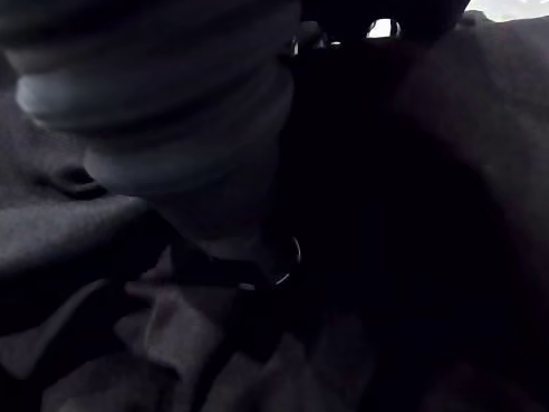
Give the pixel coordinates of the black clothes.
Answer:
(468, 194)

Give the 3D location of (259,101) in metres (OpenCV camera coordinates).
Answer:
(-0.003, -0.019, 0.060)

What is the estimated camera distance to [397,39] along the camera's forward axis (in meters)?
0.088

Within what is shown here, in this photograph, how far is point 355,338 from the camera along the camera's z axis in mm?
88

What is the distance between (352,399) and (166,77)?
0.081 m

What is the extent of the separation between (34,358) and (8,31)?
8.1 cm

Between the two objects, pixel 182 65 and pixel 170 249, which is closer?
pixel 182 65

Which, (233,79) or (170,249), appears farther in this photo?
(170,249)

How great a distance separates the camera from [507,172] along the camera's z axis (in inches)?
3.53

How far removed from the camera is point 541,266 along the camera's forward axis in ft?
0.269

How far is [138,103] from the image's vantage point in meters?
0.051

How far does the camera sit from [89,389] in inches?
3.40

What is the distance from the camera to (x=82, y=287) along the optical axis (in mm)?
91

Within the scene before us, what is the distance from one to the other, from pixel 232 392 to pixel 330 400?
0.95 inches

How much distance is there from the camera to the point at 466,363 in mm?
81

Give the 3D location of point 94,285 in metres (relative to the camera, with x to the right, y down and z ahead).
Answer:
(-0.048, 0.021, 0.091)
